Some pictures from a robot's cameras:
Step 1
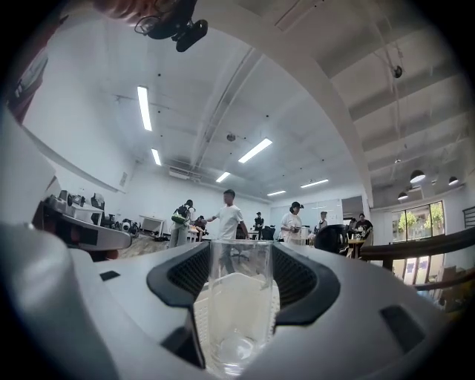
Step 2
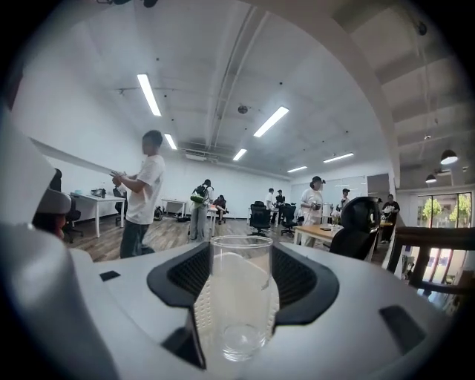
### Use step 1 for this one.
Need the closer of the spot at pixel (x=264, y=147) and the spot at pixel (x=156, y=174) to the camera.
The spot at pixel (x=264, y=147), I think.

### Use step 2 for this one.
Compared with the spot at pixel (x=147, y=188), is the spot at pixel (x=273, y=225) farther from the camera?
yep

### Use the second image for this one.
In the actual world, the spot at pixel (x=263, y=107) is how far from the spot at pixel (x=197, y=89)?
About 1.76m, straight-line.

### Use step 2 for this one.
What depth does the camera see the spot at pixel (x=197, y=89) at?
I'd say 1.99m.

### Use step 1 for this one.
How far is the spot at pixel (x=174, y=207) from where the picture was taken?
It's roughly 4.79m from the lens.

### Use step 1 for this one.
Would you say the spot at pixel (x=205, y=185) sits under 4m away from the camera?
nope

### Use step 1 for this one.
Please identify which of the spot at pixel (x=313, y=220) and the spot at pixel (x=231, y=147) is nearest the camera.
The spot at pixel (x=231, y=147) is closest.

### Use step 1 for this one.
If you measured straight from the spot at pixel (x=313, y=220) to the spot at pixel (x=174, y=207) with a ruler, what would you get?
6.47m

